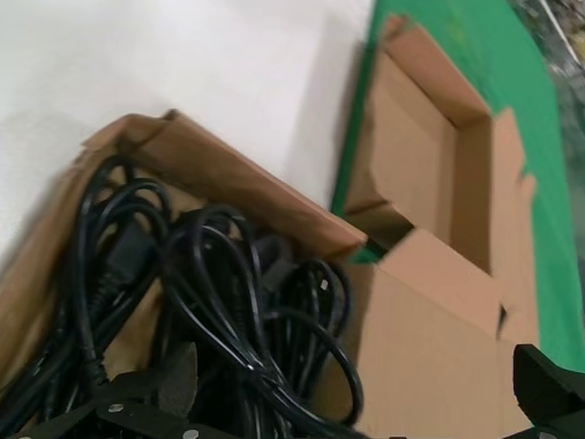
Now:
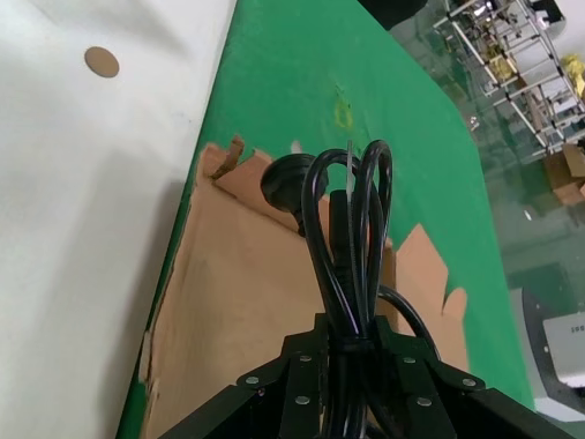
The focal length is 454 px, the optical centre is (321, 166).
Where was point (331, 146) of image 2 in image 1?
[447, 49]
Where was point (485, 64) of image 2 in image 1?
[568, 42]
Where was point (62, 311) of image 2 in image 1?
[313, 89]
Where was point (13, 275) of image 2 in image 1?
[292, 62]
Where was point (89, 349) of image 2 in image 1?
[325, 113]
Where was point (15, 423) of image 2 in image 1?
[299, 131]
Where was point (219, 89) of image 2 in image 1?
out of view
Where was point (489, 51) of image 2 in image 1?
[575, 29]
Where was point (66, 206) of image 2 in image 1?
[311, 35]
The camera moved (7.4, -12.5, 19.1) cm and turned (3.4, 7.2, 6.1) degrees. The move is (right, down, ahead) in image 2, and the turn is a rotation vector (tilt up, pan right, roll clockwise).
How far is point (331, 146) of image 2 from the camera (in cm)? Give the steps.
Match in image 1: (447, 49)
Lens distortion: small
Corrected for the turn = (447, 49) rotated by (-3.4, -7.2, -6.1) degrees = (375, 71)
Shift in y = 71 - 146 = -75 px
Pixels from centre = 71 - 166 = -95 px
Depth = (focal length * move down - pixels from centre * move ahead) / shift = (454 * (-12.5) - (-95) * 19.1) / (-75) = (-5675 - (-1814.5)) / (-75) = -3860.5 / (-75) = 51.5 cm
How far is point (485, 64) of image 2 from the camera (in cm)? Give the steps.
Match in image 1: (568, 42)
Lens distortion: small
Corrected for the turn = (568, 42) rotated by (-3.4, -7.2, -6.1) degrees = (484, 56)
Shift in y = 56 - 64 = -8 px, too small to triangulate
Estimated depth: about 444.6 cm
